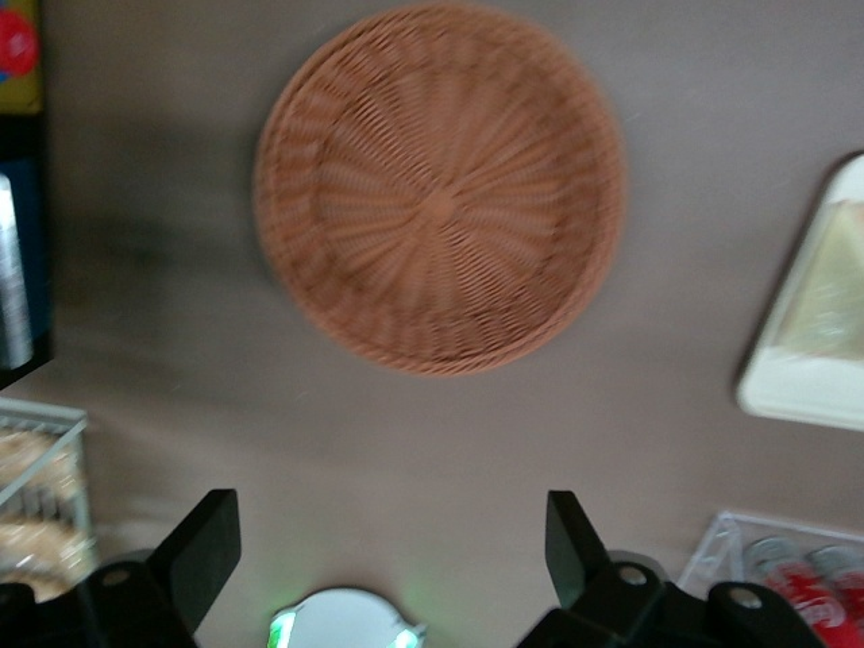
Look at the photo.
1. the empty basket, width
[millimetres]
290
